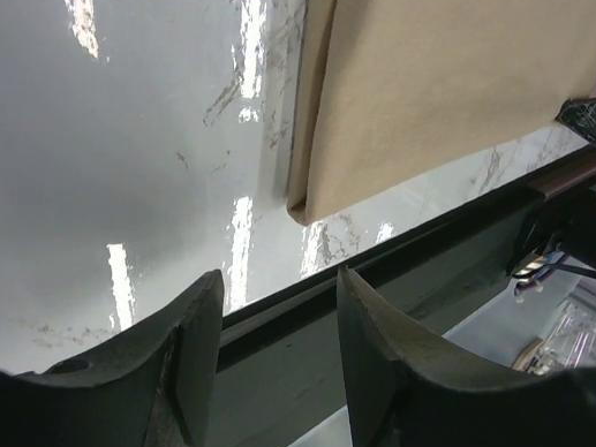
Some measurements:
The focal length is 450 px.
Could you estimate how far the surface at 420,374 is from the camera? (Unit: centimetres)
Answer: 6.8
The surface at 173,264 and the surface at 540,69: which is further from the camera?
Answer: surface at 540,69
Is the surface at 324,196 more distant from the camera than 26 cm? True or false?
Answer: False.
is the surface at 383,361 more distant from the lens than the surface at 216,80
True or false?
Answer: False.
Please report the distance between the lens and the surface at 548,356. (Unit: centimetres)
Answer: 90.0
